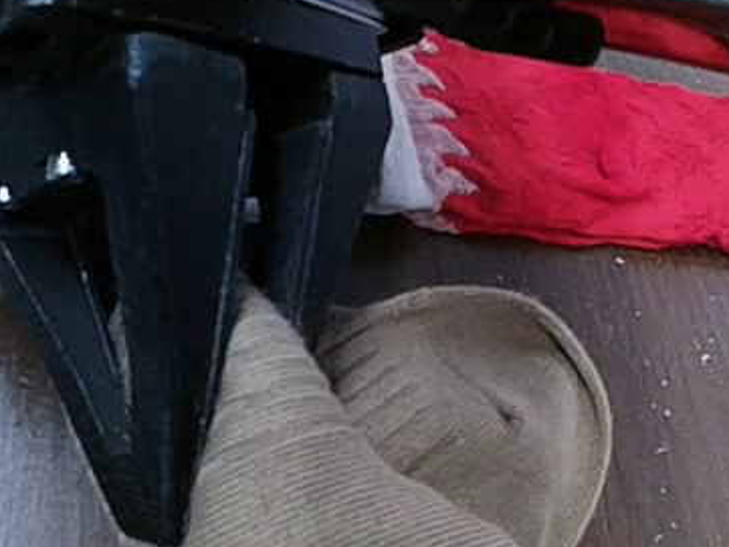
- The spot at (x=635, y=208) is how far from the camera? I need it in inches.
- around 8.1 inches
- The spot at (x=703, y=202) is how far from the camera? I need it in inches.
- around 8.6 inches
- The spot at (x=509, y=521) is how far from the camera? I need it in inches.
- around 5.1 inches
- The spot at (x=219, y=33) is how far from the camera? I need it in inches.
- around 3.4 inches
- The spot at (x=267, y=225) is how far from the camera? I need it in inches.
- around 4.4 inches
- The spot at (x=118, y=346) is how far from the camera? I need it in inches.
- around 4.3 inches
